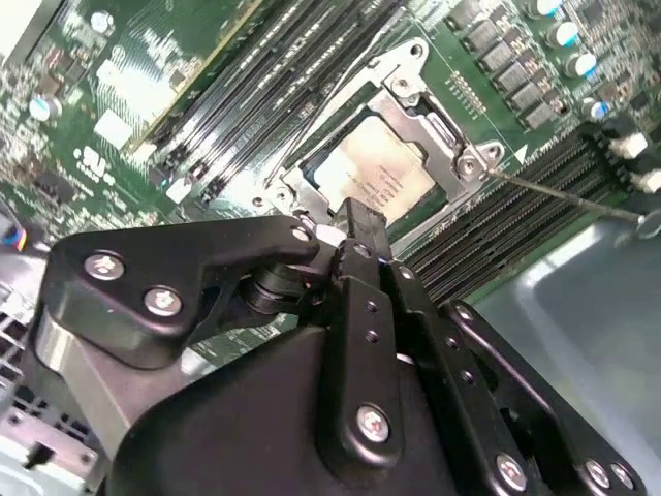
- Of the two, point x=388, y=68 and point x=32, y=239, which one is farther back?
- Point x=32, y=239.
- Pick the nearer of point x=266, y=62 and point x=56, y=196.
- Point x=266, y=62.
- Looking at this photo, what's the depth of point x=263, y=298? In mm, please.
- 111 millimetres.
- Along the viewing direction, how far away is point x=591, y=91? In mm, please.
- 173 millimetres.
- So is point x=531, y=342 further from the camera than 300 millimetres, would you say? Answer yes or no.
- No.
